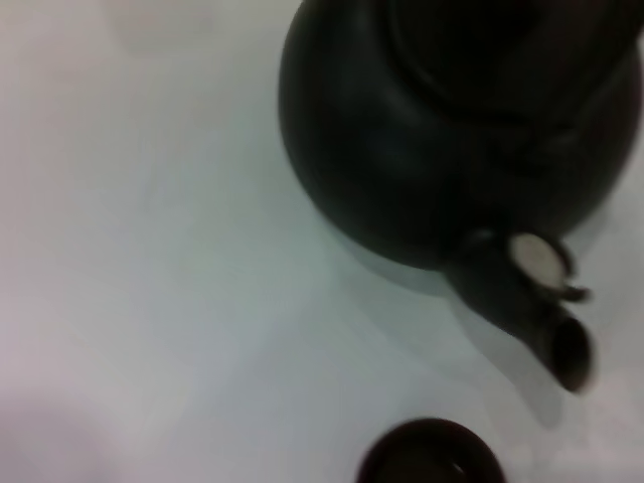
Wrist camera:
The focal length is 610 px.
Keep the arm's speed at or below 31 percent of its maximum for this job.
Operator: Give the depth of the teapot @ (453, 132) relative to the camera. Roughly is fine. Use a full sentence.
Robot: Looking through the camera, the teapot @ (453, 132) is about 0.18m away.
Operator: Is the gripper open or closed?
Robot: Can't tell from this photo
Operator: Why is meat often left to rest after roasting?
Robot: Resting helps the meat keep more of its juices when it is cut.
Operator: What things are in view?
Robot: A dark teapot, a dark round cup, a pale surface
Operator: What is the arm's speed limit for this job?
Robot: 31 percent of maximum
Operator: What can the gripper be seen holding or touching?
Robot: Nothing that can be seen
